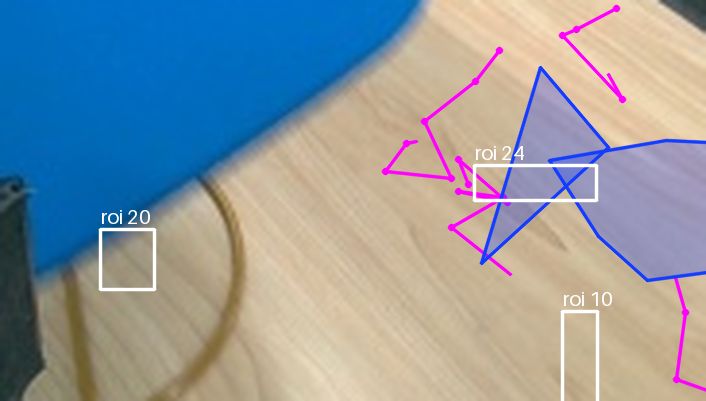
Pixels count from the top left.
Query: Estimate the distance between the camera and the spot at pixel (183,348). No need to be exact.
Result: 356 mm
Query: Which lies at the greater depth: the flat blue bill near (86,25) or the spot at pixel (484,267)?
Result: the spot at pixel (484,267)
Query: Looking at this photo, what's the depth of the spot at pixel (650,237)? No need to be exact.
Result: 419 mm
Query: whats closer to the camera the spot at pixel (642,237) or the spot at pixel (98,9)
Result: the spot at pixel (98,9)
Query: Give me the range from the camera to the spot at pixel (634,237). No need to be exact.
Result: 417 mm
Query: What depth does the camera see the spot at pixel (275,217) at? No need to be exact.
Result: 397 mm
